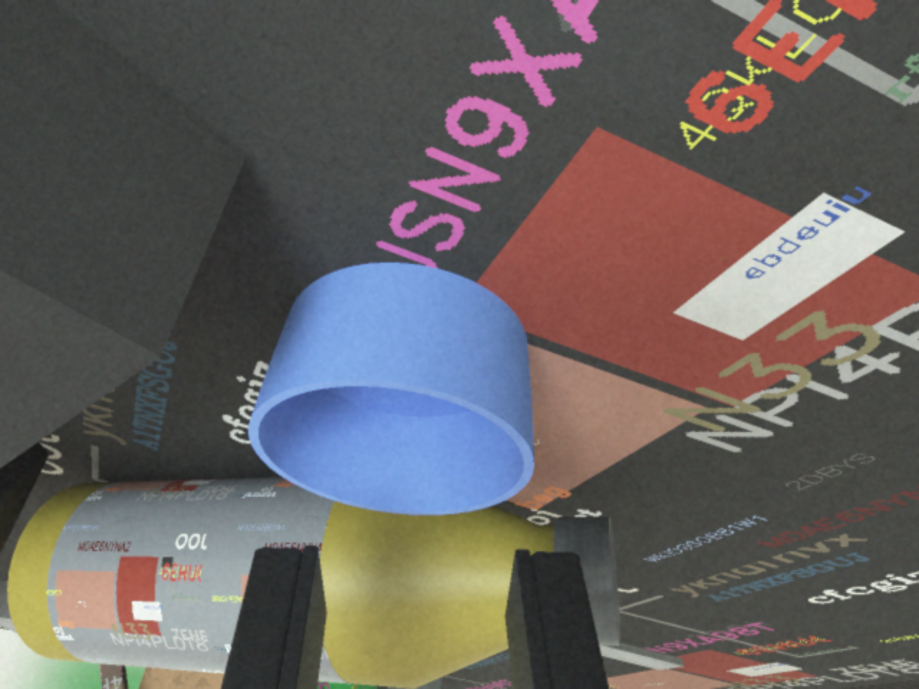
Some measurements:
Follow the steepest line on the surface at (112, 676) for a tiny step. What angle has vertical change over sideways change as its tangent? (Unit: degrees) 90
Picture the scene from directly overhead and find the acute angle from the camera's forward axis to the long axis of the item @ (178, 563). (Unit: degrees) 73
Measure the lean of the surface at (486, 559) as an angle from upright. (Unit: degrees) 4
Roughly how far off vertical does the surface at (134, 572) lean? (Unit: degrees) 19
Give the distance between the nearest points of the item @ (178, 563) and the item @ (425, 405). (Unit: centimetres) 1.4
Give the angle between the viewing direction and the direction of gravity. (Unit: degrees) 53
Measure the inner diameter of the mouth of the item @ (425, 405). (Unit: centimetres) 5.0
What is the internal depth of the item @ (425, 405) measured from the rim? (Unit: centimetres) 2.3
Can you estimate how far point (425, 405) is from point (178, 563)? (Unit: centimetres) 8.1
